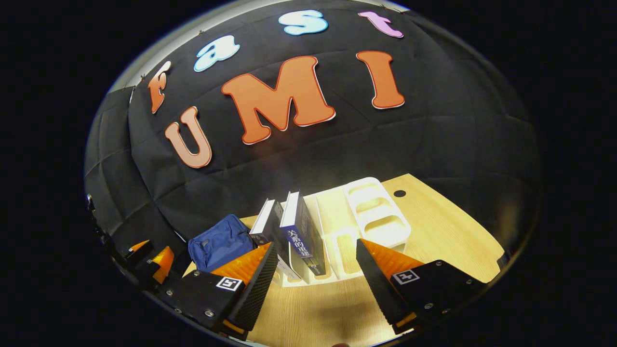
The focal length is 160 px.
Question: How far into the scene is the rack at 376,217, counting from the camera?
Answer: 337 mm.

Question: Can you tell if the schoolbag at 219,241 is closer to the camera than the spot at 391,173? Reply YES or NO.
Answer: YES.

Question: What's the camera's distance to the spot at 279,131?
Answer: 572 mm.

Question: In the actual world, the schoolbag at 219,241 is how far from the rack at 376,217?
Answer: 596 mm.

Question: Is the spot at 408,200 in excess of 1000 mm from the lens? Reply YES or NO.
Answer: NO.

